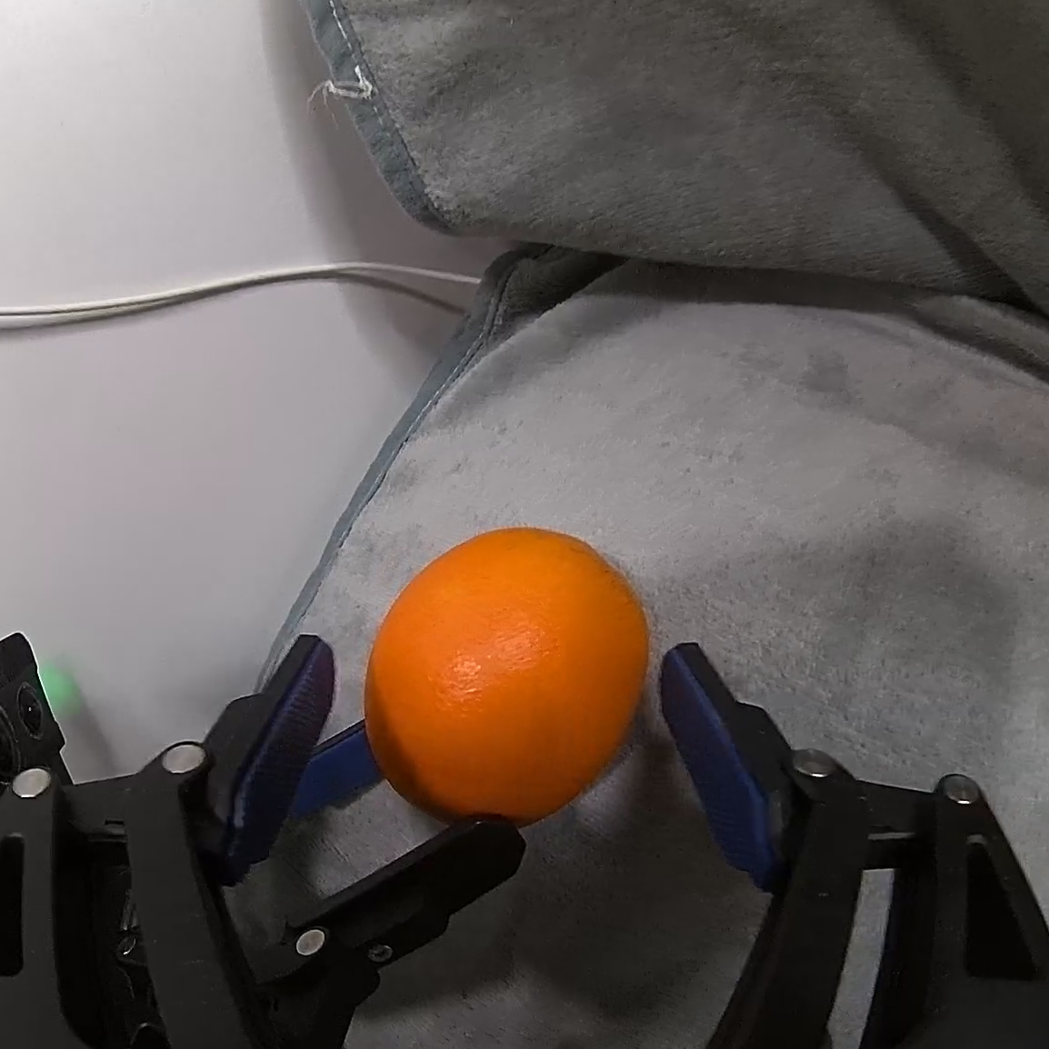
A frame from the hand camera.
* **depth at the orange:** 10 centimeters
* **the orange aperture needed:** 6 centimeters
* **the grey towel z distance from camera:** 12 centimeters
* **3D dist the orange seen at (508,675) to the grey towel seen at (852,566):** 9 centimeters
